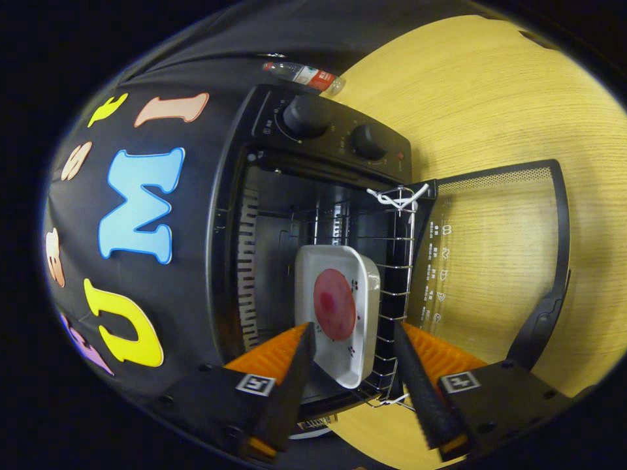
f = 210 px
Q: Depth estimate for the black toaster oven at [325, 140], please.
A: 14.2 cm
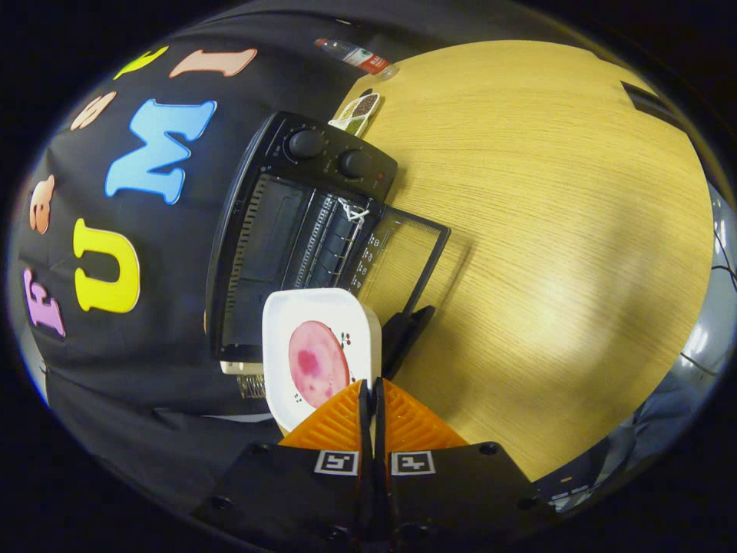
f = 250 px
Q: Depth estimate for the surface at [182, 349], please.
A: 60.4 cm
